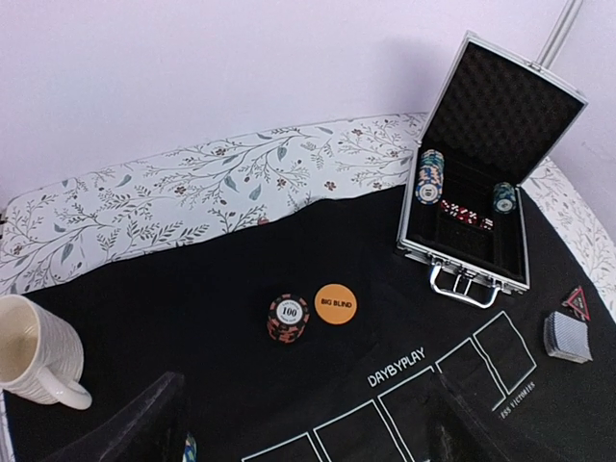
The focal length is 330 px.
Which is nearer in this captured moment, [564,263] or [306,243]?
[306,243]

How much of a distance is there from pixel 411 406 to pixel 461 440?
0.931 ft

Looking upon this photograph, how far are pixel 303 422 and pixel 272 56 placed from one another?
0.45 m

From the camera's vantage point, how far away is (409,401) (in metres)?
0.31

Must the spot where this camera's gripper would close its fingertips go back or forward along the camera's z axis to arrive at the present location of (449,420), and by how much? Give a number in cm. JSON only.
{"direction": "back", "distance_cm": 1.9}

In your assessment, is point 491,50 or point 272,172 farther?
point 272,172

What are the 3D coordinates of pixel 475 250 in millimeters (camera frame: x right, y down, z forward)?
(248, 34, 431)

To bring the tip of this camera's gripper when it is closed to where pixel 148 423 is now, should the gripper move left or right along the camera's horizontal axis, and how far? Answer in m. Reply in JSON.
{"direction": "left", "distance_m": 0.040}

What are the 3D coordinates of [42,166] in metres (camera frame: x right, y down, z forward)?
(-0.389, -0.089, 0.374)

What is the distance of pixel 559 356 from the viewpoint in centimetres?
34.0

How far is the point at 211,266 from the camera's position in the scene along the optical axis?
0.37m

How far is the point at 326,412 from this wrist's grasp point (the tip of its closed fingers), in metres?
0.24

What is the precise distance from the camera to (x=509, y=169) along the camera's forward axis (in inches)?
19.08

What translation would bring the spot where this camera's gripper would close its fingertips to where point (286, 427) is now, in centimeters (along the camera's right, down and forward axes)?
(-1.9, 14.6, 18.8)

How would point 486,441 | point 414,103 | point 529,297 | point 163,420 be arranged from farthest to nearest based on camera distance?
point 414,103 → point 529,297 → point 163,420 → point 486,441

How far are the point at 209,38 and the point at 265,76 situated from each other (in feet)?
0.35

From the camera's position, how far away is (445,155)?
1.645ft

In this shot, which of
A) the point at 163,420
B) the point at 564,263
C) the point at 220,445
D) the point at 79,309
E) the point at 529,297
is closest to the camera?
the point at 163,420

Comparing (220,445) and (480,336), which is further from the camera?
(480,336)

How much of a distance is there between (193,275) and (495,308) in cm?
39.2

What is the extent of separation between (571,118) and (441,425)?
19.31 inches

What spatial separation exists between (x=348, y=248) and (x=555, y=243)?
1.339 ft

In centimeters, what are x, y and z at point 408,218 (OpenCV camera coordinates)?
(13.5, -1.1, 41.4)

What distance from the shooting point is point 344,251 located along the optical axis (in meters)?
0.40

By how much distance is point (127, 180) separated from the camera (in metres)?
0.43

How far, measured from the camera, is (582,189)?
61.5cm

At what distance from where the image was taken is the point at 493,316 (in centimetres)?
38.0
